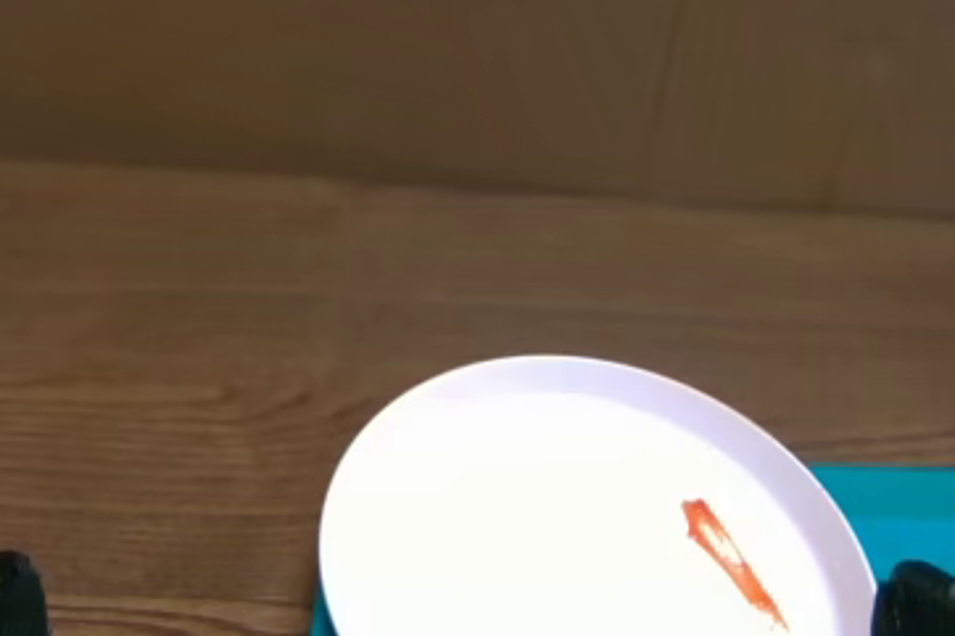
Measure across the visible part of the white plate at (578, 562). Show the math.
Actual size ≈ 18.4 cm
Edges: (320, 562), (866, 562)
Size in pixels = 866 - 320 = 546 px
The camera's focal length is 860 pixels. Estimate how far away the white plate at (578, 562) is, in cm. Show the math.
Depth = focal length × actual size / size in pixels = 860 × 18.4 / 546 = 29.0 cm
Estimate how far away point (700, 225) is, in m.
0.591
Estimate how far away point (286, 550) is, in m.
0.315
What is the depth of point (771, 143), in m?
0.610
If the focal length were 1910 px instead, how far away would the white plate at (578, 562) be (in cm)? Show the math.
Depth = focal length × actual size / size in pixels = 1910 × 18.4 / 546 = 64.4 cm
